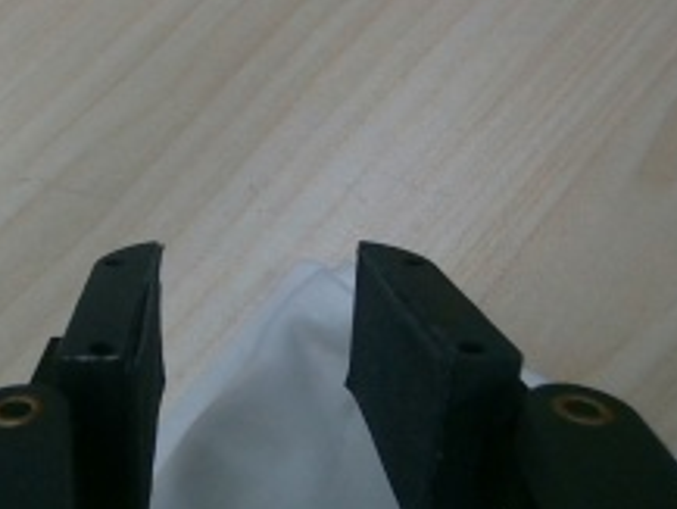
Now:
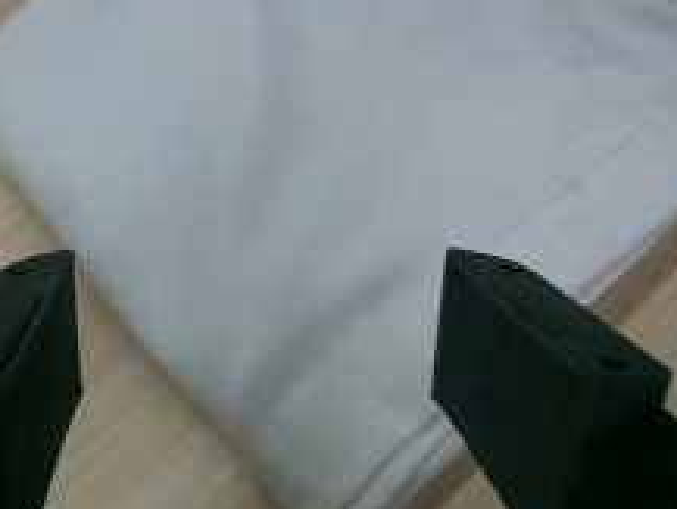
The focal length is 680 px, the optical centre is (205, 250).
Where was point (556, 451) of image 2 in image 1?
on the gripper
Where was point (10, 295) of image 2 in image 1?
on the gripper
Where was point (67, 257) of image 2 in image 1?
on the gripper
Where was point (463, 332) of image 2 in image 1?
on the gripper
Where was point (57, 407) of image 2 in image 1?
on the gripper
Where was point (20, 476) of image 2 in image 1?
on the gripper
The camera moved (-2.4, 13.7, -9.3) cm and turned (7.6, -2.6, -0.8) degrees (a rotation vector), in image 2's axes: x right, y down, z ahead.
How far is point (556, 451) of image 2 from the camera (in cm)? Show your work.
Same point in image 1: it moves with the camera, so can't triangulate
Estimated depth ≈ 7.4 cm
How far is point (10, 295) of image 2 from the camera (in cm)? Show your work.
Same point in image 1: it moves with the camera, so can't triangulate
Estimated depth ≈ 8.9 cm
